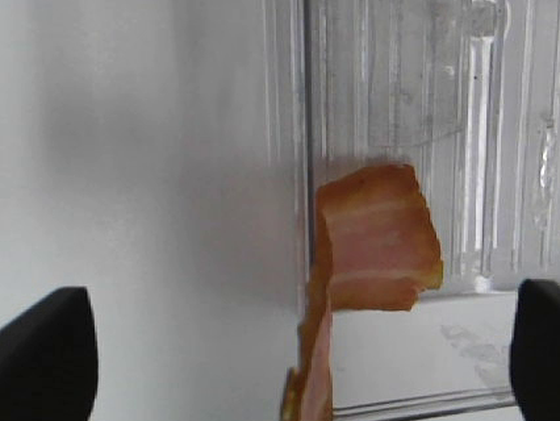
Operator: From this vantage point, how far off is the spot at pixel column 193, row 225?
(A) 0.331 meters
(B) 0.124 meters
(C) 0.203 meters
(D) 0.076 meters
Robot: (C)
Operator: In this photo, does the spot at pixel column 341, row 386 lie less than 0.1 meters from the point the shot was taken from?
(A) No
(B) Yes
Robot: (A)
